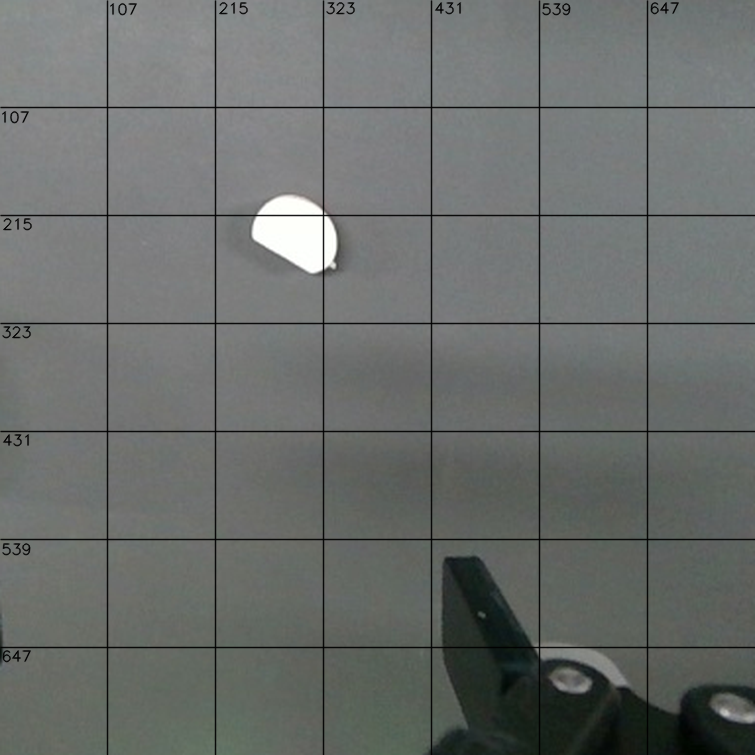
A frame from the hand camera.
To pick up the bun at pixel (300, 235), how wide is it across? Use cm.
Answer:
About 6.3 cm.
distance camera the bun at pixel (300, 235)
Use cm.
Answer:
53.7 cm from the camera.
